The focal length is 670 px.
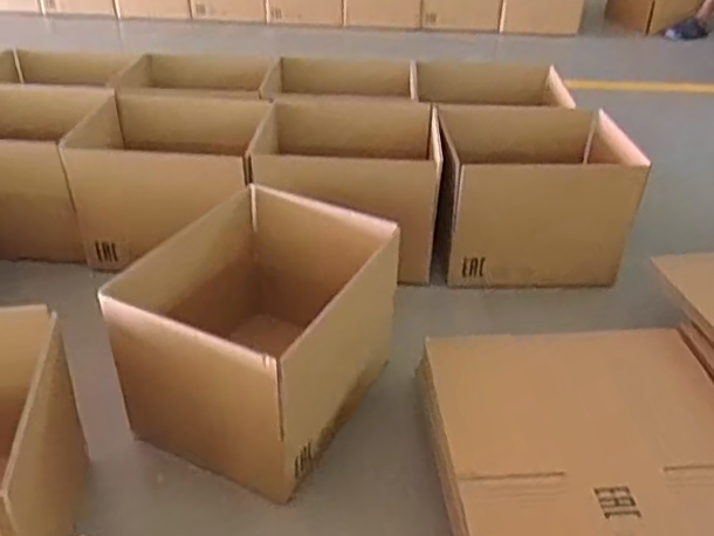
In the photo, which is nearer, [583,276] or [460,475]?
[460,475]

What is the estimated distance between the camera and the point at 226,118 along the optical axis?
155.8cm

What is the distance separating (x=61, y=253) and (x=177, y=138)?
0.371 meters

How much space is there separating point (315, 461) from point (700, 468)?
0.574m

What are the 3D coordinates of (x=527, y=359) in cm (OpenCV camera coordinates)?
(28.4, 15.3, 112.2)

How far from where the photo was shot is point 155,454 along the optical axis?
1.135 m

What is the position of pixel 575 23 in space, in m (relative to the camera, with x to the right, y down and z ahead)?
(0.861, -0.963, 2.654)

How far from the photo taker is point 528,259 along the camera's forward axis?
153.8cm

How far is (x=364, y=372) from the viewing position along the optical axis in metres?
1.181

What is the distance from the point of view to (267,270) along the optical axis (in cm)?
130.0

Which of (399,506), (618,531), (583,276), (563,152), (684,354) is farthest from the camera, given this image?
(563,152)

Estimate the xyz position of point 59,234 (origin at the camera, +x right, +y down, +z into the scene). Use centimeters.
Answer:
(-64.7, -7.2, 146.1)

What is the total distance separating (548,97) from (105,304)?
1285mm

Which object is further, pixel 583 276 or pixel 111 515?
pixel 583 276

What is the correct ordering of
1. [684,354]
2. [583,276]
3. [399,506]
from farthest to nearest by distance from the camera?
[583,276] → [684,354] → [399,506]

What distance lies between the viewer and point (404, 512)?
102.9 cm

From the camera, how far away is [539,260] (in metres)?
1.530

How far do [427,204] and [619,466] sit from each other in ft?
2.143

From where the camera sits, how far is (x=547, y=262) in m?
1.526

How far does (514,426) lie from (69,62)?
62.78 inches

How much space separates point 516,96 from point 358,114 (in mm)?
522

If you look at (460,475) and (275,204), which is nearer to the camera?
(460,475)

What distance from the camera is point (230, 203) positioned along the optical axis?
1.231 metres
